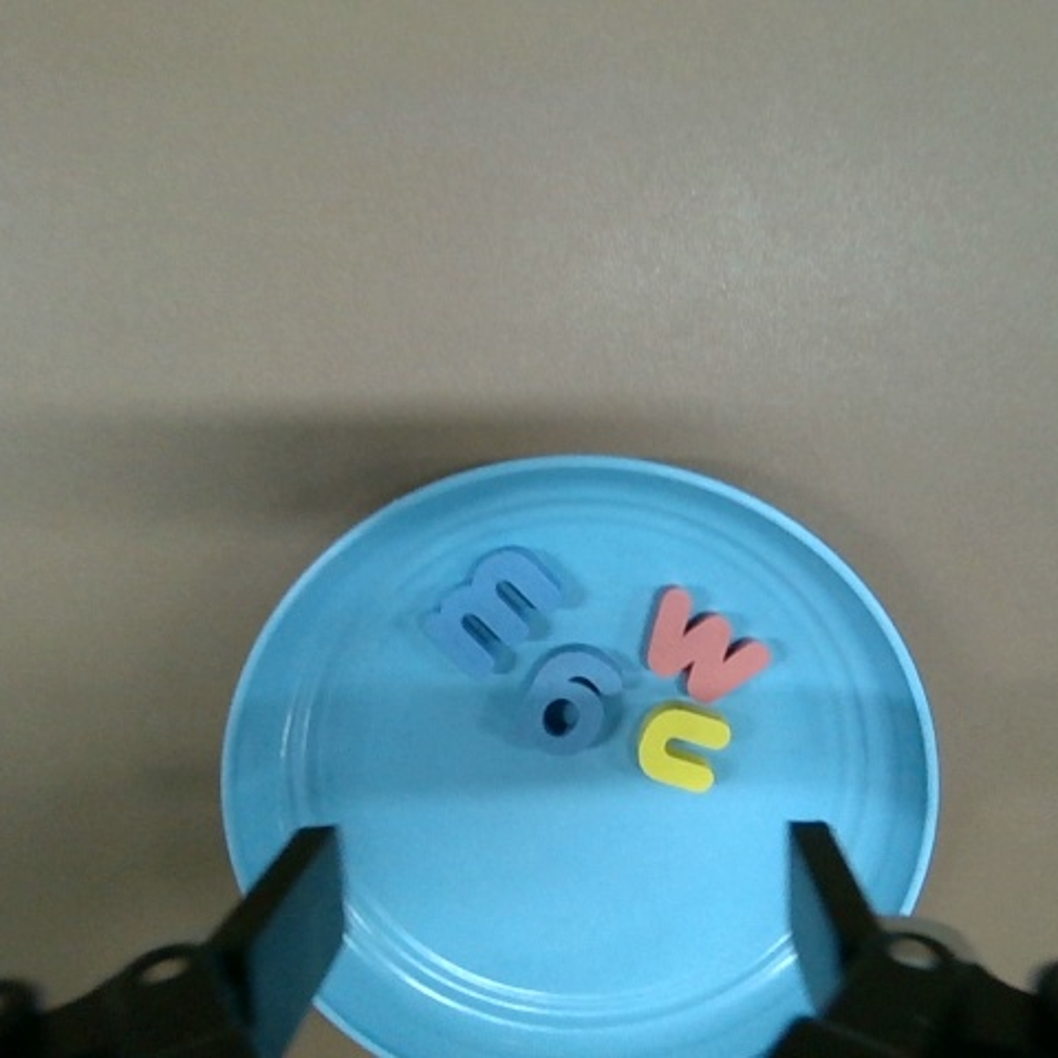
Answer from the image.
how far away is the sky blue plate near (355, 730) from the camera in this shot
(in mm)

Looks like 245 millimetres.

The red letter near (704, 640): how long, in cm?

About 3.2 centimetres, I think.

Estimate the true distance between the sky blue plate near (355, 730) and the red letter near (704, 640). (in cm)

About 10.3 centimetres apart.

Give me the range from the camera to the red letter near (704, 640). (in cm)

Somewhere near 24.0 centimetres.

